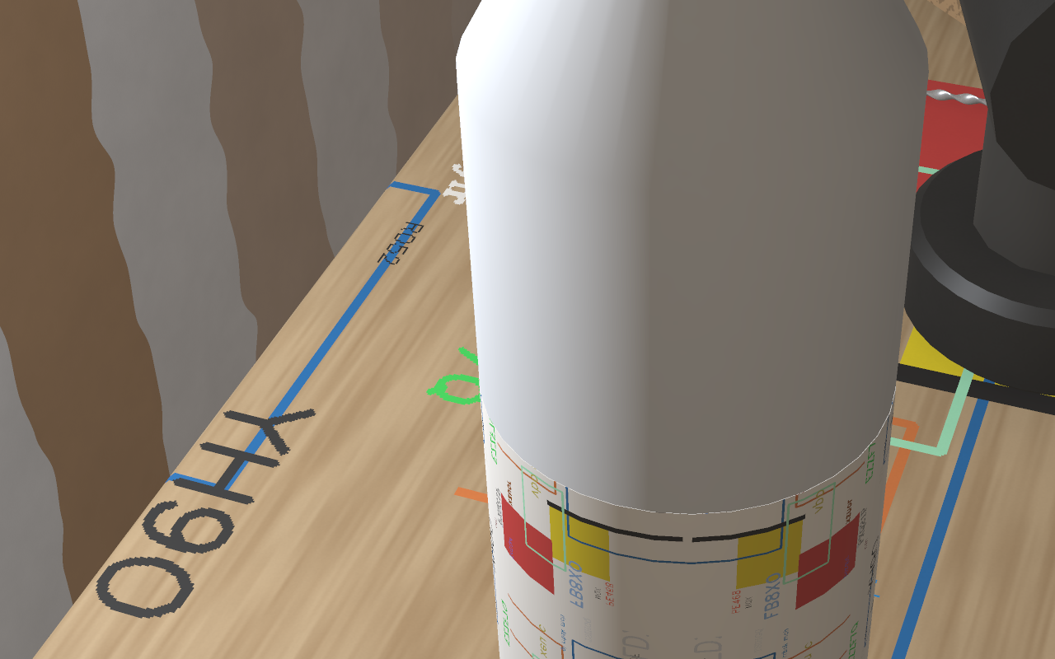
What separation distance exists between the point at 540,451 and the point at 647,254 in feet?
0.20

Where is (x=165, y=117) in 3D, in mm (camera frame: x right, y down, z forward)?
(-210, -123, 1149)

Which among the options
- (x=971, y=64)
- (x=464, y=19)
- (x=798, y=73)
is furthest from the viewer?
(x=464, y=19)

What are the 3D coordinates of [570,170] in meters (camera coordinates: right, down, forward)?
(0.007, -0.027, 0.342)

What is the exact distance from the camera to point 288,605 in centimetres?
58.1

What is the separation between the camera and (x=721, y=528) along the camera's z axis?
390 millimetres

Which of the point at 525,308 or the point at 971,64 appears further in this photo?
the point at 971,64

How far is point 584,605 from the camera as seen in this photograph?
0.41m

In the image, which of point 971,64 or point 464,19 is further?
point 464,19

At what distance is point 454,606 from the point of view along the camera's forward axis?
578 millimetres

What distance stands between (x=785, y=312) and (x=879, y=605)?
0.776 feet

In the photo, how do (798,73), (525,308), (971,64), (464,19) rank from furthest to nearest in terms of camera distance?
(464,19)
(971,64)
(525,308)
(798,73)

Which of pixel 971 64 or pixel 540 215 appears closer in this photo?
pixel 540 215

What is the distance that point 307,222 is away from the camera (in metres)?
1.36

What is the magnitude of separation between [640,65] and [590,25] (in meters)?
0.01

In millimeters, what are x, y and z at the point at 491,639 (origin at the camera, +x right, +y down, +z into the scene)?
(-10, 89, 568)

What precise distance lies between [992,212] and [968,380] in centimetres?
5.6

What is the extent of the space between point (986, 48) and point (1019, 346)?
0.329ft

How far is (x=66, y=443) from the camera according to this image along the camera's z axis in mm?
1122

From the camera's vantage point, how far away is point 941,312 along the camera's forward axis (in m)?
0.64

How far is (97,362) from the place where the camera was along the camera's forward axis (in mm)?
1135

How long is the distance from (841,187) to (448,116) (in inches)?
17.41

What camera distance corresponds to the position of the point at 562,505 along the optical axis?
39.8 cm
